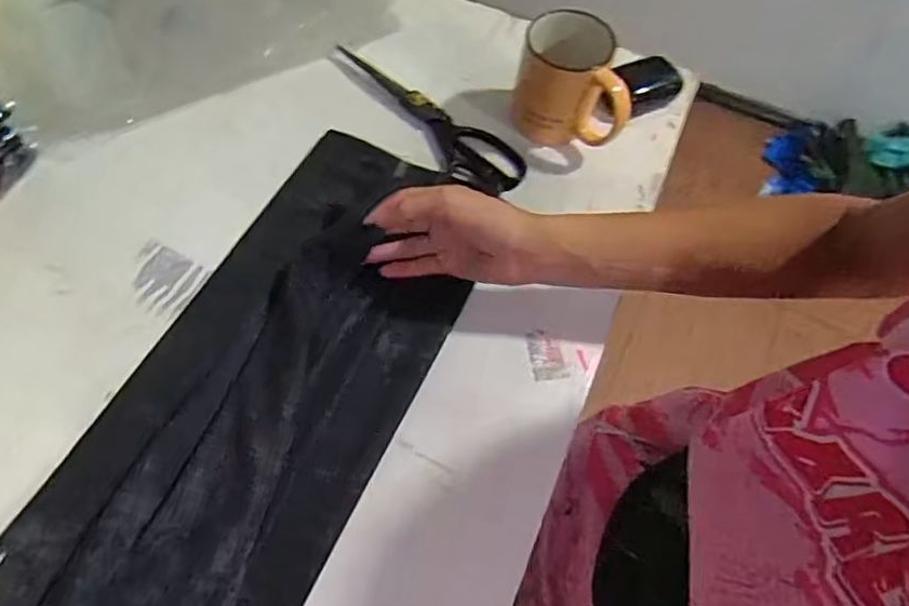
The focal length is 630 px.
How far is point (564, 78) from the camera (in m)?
0.545
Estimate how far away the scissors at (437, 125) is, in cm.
63.1
